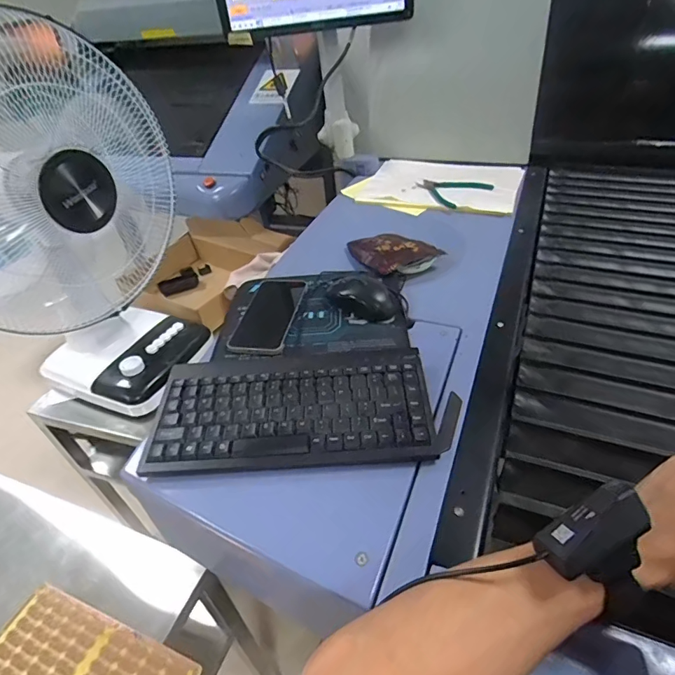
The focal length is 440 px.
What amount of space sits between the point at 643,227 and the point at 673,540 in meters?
0.631

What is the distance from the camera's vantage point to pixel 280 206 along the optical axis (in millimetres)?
2578

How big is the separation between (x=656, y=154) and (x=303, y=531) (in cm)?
102.3

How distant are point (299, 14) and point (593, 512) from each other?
931 millimetres

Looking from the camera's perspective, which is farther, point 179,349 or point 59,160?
point 179,349

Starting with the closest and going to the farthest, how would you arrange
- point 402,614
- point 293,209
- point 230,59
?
point 402,614 < point 230,59 < point 293,209

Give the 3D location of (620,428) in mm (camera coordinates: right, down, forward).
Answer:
(292, 93, 454)

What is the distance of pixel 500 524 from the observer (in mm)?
391

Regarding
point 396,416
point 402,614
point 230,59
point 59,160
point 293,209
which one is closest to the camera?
point 402,614

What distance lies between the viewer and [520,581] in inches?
11.68

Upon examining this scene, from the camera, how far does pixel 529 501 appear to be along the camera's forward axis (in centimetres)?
41.3

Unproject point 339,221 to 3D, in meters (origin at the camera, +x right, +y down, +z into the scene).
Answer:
(0.003, -0.231, 0.880)

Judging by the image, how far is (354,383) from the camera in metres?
0.489

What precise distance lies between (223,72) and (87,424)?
1515mm

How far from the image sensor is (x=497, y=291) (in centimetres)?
63.9

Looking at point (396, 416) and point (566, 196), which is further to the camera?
point (566, 196)

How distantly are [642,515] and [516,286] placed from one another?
1.363 ft

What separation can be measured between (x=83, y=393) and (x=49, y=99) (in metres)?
0.542

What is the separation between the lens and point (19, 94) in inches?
28.51

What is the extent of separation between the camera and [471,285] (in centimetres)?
67.3

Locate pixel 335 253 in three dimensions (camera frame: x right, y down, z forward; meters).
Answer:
(-0.004, -0.153, 0.807)

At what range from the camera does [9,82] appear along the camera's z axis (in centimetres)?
69.6

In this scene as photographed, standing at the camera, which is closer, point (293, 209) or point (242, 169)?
point (242, 169)
